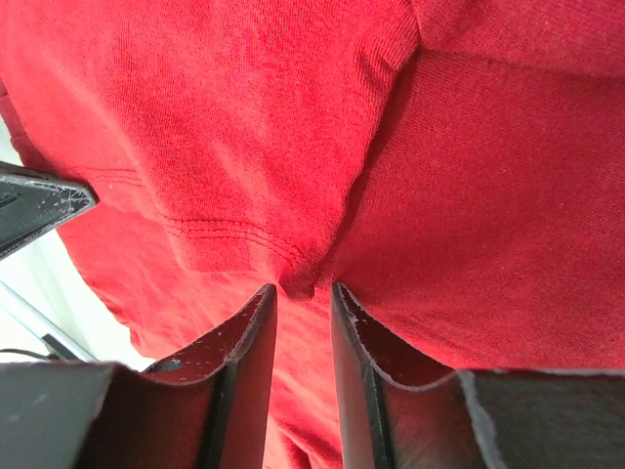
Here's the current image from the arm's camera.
Which side would I find the red cloth located at (420, 153) on relative to my fingers, left or right?
right

